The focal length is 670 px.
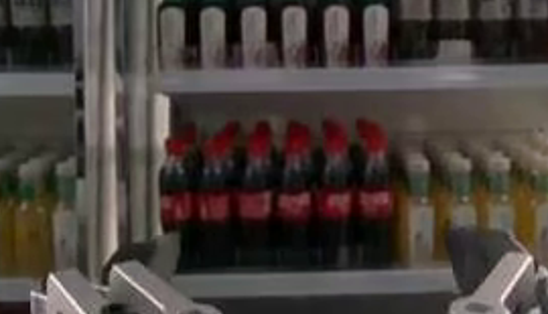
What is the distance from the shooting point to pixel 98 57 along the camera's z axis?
41.50 inches

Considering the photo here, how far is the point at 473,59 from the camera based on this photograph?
1206 mm

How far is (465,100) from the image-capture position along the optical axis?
1.490 meters

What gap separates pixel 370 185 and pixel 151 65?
0.439 meters

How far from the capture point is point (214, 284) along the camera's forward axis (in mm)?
1173

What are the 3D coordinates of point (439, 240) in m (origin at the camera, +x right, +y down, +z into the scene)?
(0.290, 0.144, 1.184)

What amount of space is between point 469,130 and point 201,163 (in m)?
0.623

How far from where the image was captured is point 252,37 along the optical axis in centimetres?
118.9

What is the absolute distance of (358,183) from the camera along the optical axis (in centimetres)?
119.7

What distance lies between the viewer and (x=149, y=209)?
47.24 inches

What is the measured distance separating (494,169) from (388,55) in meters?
0.273

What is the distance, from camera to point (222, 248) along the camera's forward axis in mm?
1204

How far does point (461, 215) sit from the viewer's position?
1.165 metres

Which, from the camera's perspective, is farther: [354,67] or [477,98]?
[477,98]

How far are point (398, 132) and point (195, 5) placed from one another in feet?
1.786

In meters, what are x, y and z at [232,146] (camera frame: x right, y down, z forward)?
(-0.074, -0.020, 1.232)

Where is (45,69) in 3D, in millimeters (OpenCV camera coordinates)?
(-407, -157, 1207)

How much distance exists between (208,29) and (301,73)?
18.8 centimetres

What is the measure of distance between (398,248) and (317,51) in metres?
0.380

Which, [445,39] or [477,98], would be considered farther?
[477,98]

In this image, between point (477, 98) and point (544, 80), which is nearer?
point (544, 80)
